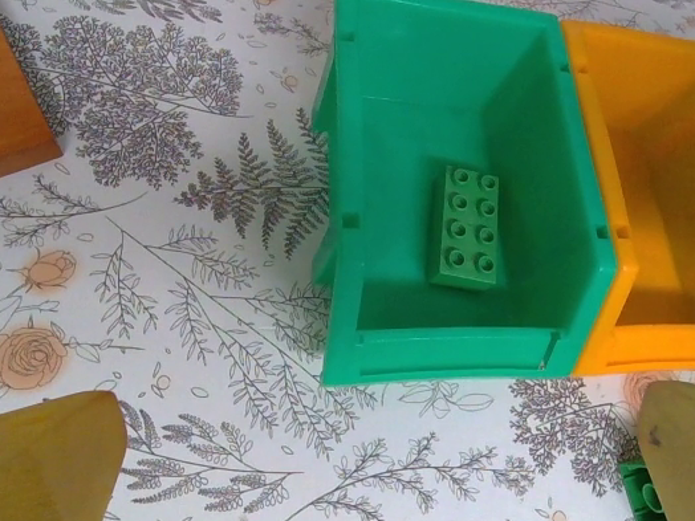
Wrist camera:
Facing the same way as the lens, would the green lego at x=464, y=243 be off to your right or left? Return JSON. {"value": "right"}
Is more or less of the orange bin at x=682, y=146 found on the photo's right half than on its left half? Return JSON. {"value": "more"}
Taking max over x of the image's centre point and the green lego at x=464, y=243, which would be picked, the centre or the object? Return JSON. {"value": "the object"}
